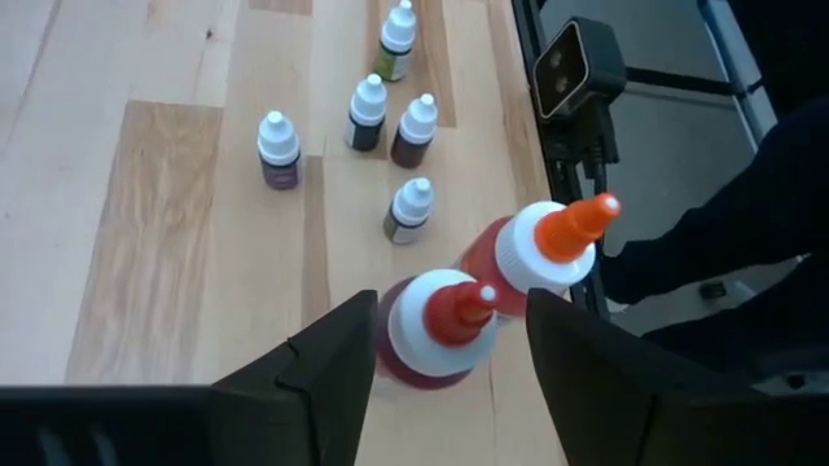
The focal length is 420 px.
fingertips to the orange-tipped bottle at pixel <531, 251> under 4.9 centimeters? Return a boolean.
True
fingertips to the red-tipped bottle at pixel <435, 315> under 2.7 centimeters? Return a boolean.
True
